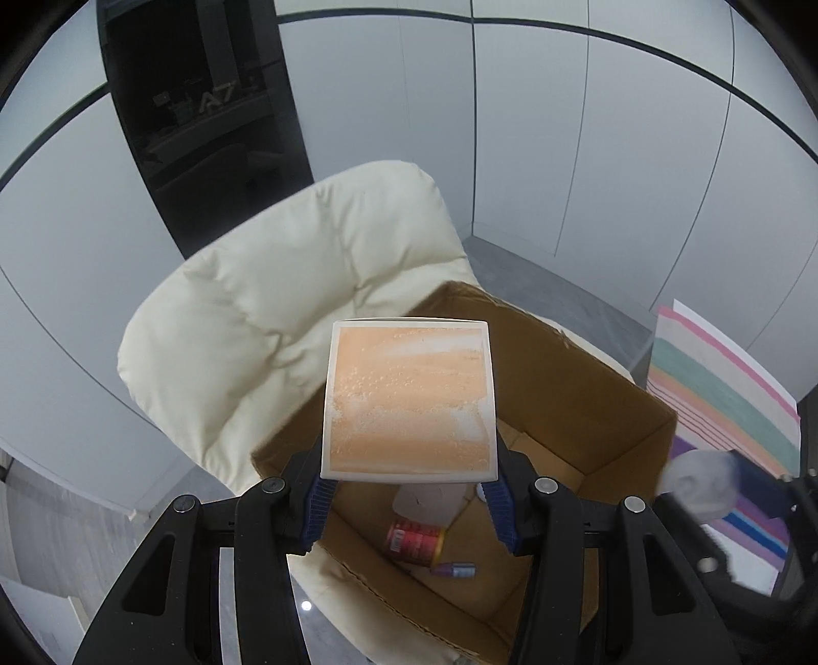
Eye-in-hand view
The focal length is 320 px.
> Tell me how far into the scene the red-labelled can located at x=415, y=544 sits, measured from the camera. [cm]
approximately 29.4 cm
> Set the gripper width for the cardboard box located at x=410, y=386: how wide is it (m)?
approximately 0.051 m
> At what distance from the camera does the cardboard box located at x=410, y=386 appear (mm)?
approximately 93 mm
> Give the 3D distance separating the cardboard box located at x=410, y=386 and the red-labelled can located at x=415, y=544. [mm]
approximately 285 mm
